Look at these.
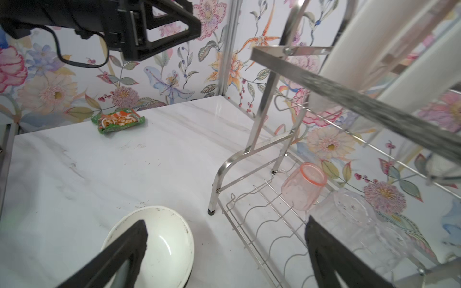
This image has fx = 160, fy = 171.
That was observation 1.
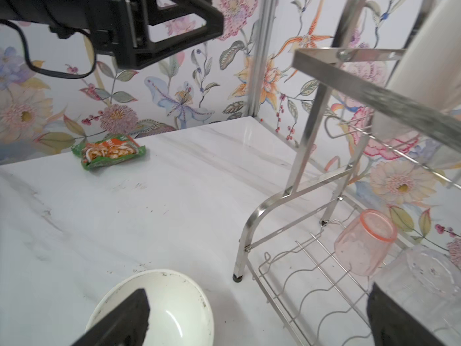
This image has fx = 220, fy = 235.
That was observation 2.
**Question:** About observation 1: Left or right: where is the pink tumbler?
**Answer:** right

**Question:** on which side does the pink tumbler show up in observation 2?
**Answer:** right

